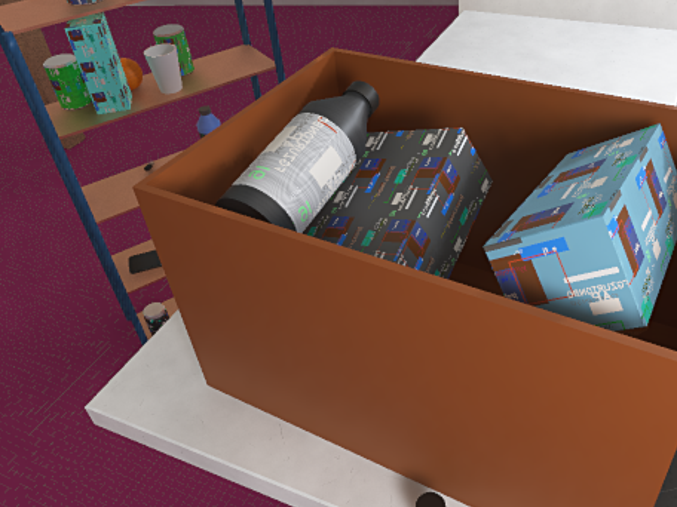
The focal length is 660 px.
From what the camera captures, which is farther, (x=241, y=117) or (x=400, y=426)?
(x=241, y=117)

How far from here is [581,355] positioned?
0.34 m

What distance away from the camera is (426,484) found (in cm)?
50.5

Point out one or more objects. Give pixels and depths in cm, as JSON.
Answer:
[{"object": "bottle", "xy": [305, 160], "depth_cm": 48.5}, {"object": "box", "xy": [596, 233], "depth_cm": 34.6}]

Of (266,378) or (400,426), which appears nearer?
(400,426)

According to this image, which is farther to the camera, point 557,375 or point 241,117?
point 241,117

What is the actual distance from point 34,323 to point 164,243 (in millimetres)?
1822

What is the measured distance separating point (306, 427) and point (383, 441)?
84 mm

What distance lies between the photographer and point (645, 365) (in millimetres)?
315

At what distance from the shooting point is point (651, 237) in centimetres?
39.8

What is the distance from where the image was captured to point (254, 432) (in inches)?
22.40

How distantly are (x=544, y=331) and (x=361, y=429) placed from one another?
0.21m

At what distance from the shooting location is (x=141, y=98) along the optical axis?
162.1cm

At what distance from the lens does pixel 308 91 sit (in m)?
0.61

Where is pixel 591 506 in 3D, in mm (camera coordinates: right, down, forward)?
(162, 162, 407)

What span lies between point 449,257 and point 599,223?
6.72 inches

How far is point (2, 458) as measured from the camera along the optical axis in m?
1.73

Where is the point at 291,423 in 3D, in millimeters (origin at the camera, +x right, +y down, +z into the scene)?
(-40, 147, 568)
